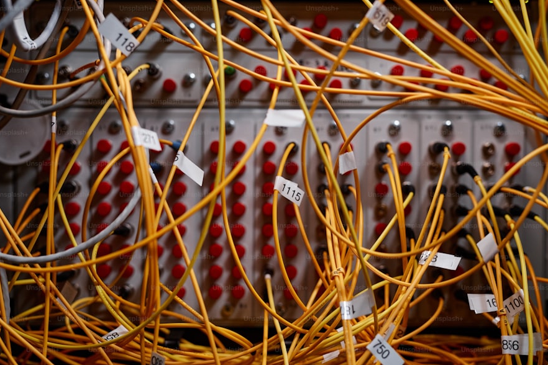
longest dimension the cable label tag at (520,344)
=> 2.4 centimeters
